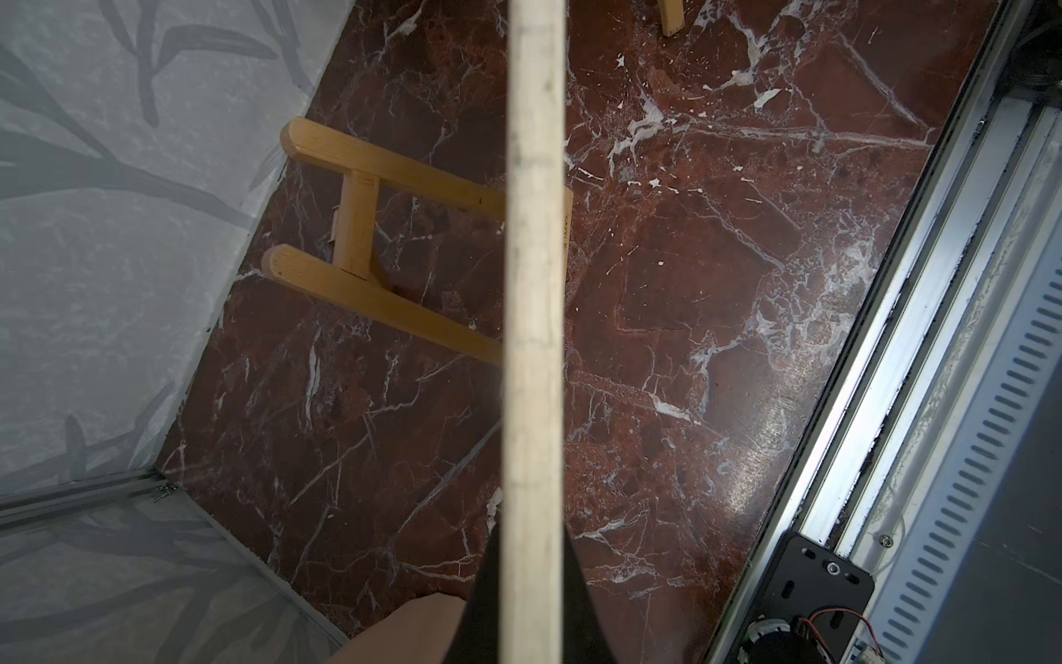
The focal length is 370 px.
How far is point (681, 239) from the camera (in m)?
0.39
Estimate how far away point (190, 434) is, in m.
0.52
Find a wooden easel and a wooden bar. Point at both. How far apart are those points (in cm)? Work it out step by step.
Wooden easel: pixel (348, 282), depth ~ 22.9 cm
Wooden bar: pixel (540, 150), depth ~ 6.4 cm
Gap in the image plane ~ 11.3 cm
Depth gap = 22.9 - 6.4 = 16.5 cm
Straight-line distance = sqrt(gap in the image plane**2 + depth gap**2) = sqrt(11.3**2 + 16.5**2) = 20.0 cm
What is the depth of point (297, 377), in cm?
48.5
